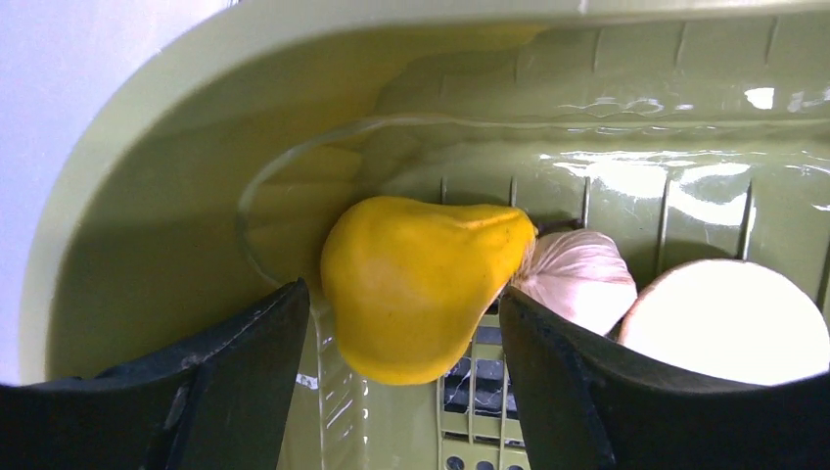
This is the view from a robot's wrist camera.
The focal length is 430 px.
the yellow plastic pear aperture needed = 6.2 cm
